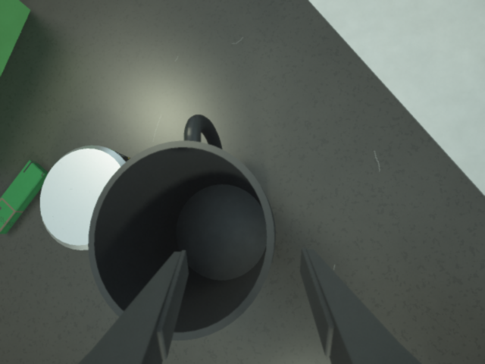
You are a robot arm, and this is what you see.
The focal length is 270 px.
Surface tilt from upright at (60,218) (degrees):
90 degrees
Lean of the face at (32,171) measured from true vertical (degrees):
89 degrees
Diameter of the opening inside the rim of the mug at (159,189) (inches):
4 inches
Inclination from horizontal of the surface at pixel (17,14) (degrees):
90 degrees
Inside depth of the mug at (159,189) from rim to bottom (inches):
4 inches
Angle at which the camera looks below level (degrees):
77 degrees
